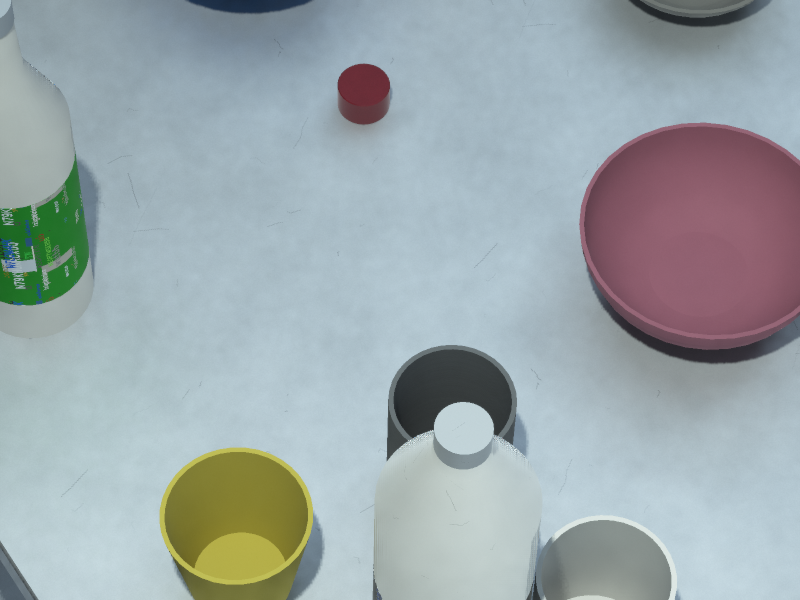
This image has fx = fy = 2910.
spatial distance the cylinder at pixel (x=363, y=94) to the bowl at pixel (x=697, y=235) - 0.24 metres
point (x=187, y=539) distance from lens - 1.73 metres
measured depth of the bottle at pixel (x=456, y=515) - 1.48 metres
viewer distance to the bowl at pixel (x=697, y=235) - 1.88 metres
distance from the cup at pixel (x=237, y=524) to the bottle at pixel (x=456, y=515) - 0.31 metres
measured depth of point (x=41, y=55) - 1.95 metres
